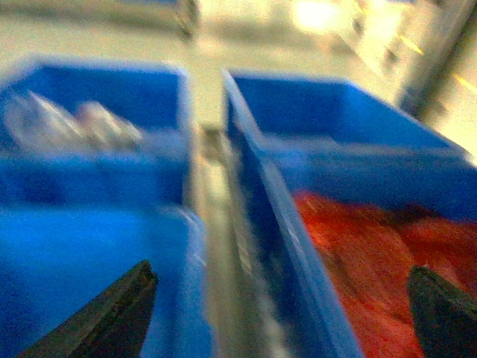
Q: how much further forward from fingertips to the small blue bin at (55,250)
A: The small blue bin at (55,250) is 16.4 centimetres ahead.
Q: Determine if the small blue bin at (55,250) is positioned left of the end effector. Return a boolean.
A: True
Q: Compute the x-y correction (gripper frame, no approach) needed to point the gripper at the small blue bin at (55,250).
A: The in-plane displacement from the gripper axis to the small blue bin at (55,250) amounts to 20.1 centimetres to the left and 13.0 centimetres down.
